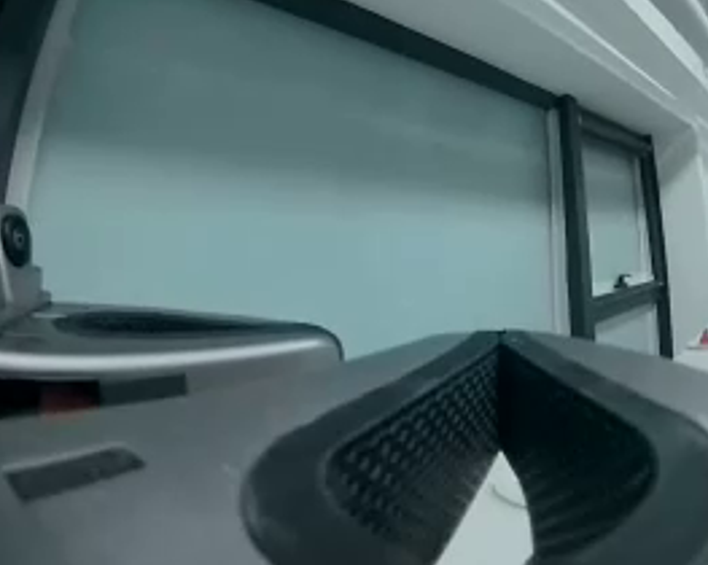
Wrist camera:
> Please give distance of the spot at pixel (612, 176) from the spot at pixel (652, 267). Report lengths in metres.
Estimated: 0.62 metres.
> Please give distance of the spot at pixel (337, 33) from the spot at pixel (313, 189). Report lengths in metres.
Estimated: 0.42 metres.
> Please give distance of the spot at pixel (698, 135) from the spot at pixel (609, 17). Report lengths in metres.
Estimated: 1.16 metres.
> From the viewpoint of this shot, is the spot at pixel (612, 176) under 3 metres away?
Yes.
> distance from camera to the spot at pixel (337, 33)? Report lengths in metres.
The spot at pixel (337, 33) sits about 0.96 metres away.
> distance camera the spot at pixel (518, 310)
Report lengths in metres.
The depth is 1.37 metres.
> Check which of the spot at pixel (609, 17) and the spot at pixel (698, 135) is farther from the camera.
The spot at pixel (698, 135) is the farther one.
